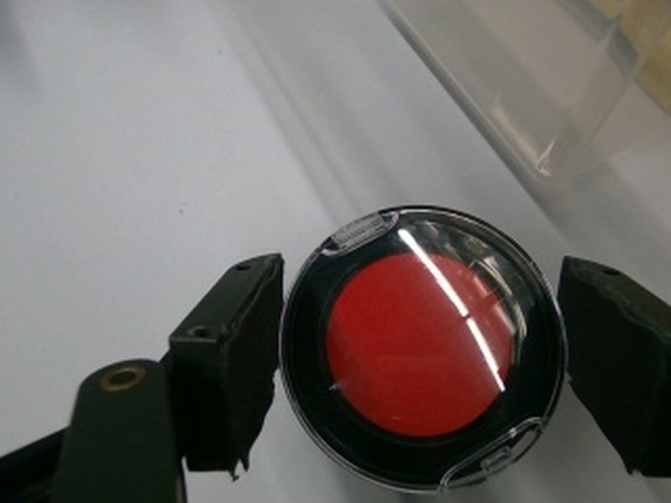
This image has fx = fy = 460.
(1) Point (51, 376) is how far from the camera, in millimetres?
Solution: 146 mm
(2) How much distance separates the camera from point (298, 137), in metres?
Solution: 0.171 m
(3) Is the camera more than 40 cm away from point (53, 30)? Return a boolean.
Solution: false
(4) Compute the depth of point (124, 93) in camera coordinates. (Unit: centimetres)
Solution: 18.7 cm
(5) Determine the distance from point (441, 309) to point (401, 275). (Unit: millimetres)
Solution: 10 mm
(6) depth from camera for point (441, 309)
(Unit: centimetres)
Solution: 8.4 cm
